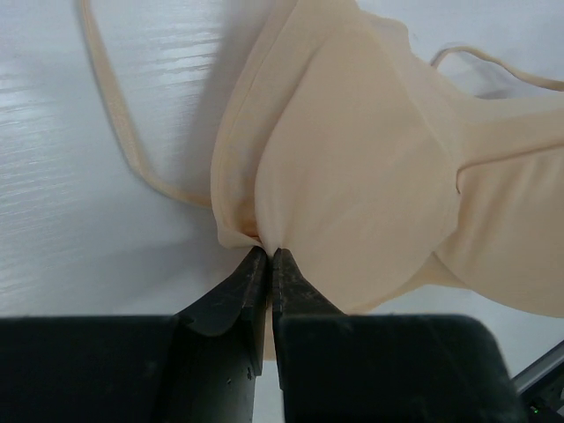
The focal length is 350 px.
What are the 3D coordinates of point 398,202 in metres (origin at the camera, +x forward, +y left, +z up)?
(0.180, -0.060, 0.007)

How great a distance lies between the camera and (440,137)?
0.18 m

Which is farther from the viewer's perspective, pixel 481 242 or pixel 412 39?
pixel 481 242

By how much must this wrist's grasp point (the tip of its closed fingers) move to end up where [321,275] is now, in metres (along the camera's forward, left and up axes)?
(0.018, -0.024, -0.012)

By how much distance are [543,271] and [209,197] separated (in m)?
0.21

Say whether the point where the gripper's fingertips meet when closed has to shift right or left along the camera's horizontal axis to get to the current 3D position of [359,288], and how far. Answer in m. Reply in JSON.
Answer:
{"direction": "right", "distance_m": 0.046}

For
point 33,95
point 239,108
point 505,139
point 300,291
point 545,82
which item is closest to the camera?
point 300,291

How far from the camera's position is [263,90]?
0.14m

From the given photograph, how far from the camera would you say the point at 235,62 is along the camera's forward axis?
141mm

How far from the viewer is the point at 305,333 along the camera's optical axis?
0.107 feet

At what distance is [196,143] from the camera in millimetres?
144

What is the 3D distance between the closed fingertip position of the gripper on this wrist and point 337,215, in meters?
0.04

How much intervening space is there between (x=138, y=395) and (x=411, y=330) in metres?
0.03

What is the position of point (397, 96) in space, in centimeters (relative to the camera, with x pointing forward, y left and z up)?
(16.2, -5.4, 5.7)

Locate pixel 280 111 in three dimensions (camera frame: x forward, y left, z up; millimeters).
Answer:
(146, 2, 44)

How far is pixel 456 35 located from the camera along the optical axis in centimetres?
19.1

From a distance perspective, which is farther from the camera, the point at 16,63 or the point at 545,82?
the point at 545,82

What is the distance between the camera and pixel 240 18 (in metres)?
0.14

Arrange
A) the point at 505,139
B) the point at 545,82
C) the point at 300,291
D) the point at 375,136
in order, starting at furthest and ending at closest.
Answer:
the point at 545,82
the point at 505,139
the point at 375,136
the point at 300,291

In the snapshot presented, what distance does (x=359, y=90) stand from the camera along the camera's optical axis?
0.15m

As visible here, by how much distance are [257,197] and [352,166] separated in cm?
4.8

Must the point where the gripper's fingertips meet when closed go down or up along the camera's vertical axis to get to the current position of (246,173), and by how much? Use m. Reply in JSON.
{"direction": "up", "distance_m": 0.035}

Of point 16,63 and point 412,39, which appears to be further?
point 412,39

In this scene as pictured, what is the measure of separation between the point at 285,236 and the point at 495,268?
14.8cm

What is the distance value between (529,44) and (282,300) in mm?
247

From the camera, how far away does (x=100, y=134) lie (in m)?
0.13
